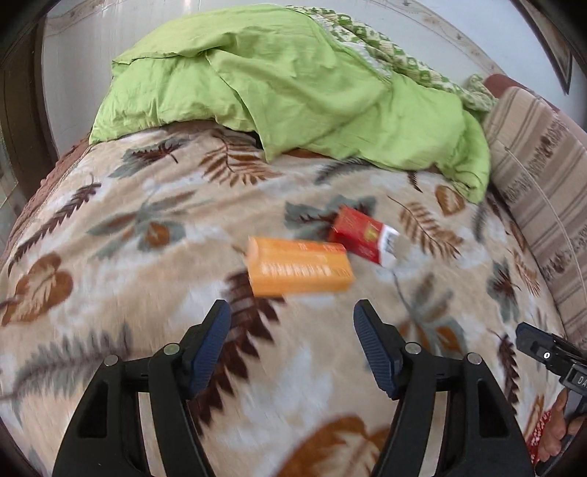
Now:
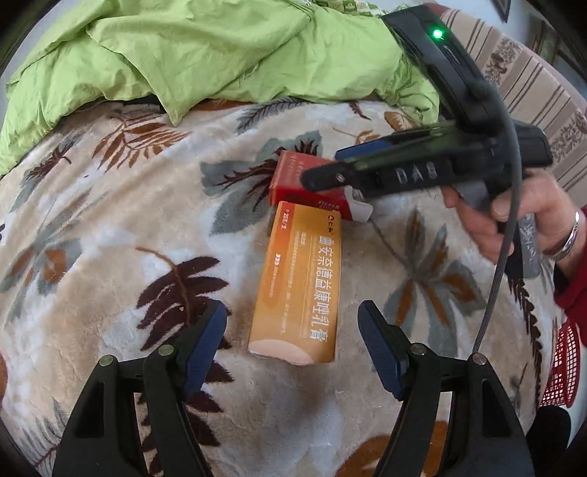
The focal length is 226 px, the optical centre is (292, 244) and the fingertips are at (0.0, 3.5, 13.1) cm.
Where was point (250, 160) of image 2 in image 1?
[320, 208]
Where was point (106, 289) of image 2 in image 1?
[203, 264]
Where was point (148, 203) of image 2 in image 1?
[244, 219]
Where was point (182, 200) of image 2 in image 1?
[269, 225]
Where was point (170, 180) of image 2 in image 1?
[262, 208]
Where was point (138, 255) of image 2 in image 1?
[232, 251]
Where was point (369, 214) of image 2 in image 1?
[393, 265]
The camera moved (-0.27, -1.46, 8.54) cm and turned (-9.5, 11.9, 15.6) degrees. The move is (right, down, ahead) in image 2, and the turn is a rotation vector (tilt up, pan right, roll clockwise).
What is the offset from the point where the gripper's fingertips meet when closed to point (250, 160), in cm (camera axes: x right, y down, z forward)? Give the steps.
Same point in image 1: (320, 208)
Lens distortion: small
With the camera's turn undone = (320, 208) rotated by (9.5, -11.9, -15.6) degrees = (257, 168)
Disparity in y = 168 − 160 = 8 px, too small to triangulate
Depth by eye ≈ 21.5 cm
Right of the camera ≈ -4.3 cm
Down from the camera ≈ -8.5 cm
Offset = (right, down, depth) − fingertips = (-4.3, -8.5, 21.5) − (0.0, 3.5, 13.1) = (-4.3, -12.0, 8.4) cm
Between the fingers? no
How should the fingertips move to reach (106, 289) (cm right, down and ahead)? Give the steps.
Same point in image 1: (203, 264)
Lens distortion: too large to triangulate
Depth by eye ≈ 11.3 cm
Right of the camera ≈ -12.7 cm
Down from the camera ≈ 3.1 cm
Offset = (right, down, depth) − fingertips = (-12.7, 3.1, 11.3) − (0.0, 3.5, 13.1) = (-12.7, -0.4, -1.8) cm
Between the fingers? no
